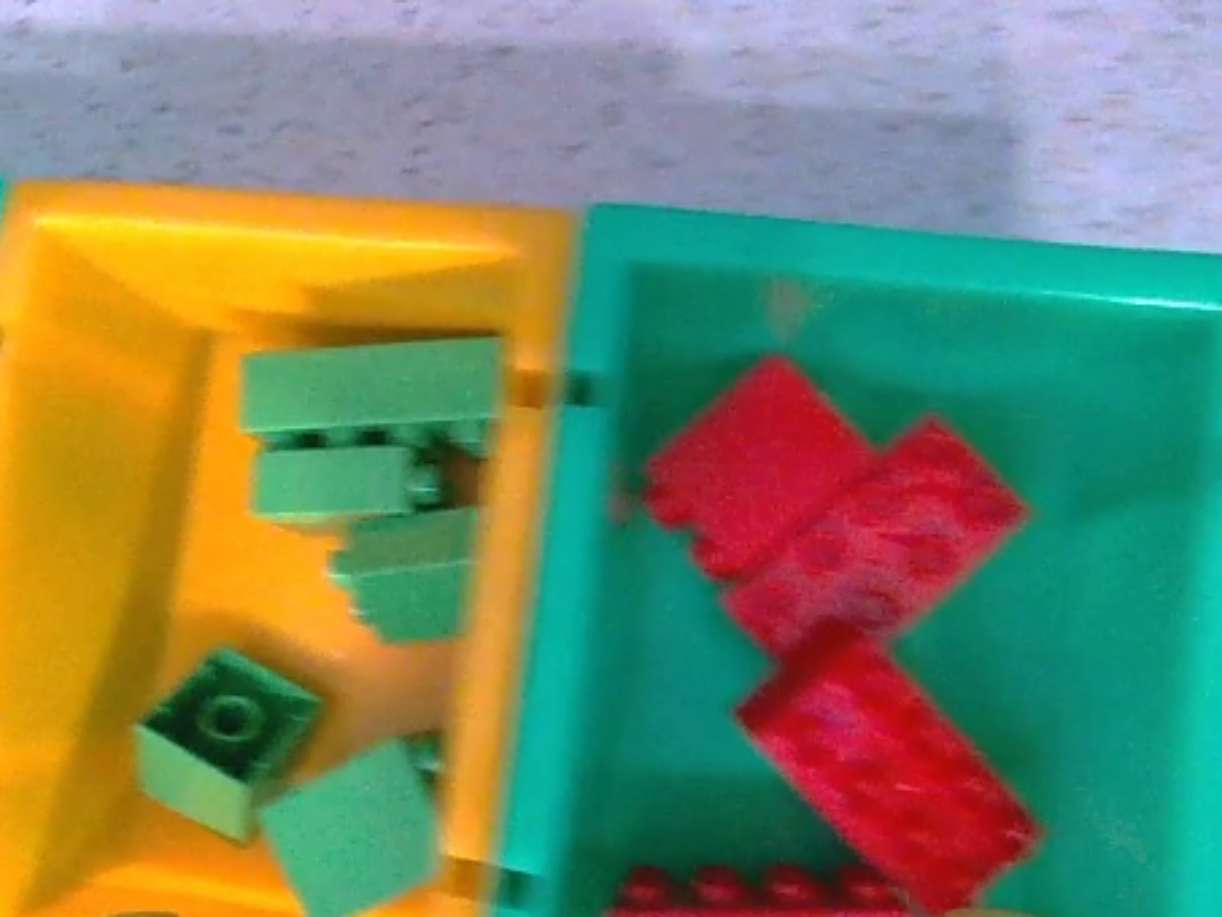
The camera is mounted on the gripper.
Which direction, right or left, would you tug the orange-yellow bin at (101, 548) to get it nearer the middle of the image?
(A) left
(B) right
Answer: B
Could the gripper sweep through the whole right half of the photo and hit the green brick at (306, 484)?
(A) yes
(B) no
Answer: B
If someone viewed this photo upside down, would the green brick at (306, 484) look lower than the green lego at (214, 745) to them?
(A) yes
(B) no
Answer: A
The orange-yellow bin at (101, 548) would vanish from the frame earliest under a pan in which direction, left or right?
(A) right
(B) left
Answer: A
